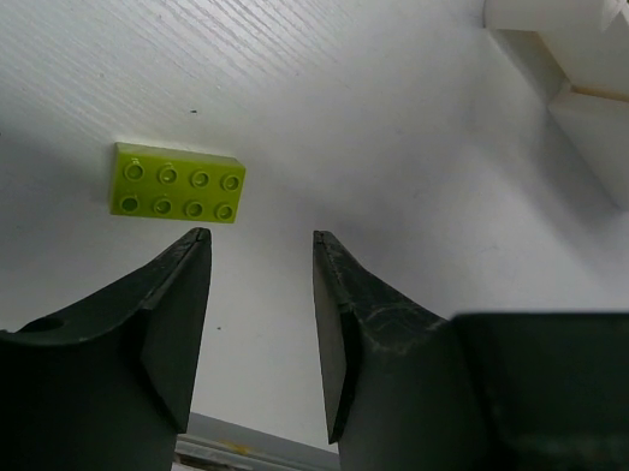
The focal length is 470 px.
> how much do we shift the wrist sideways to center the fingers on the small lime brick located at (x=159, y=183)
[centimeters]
Left: 5.2 cm.
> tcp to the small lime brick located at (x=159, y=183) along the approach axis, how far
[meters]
0.063 m.
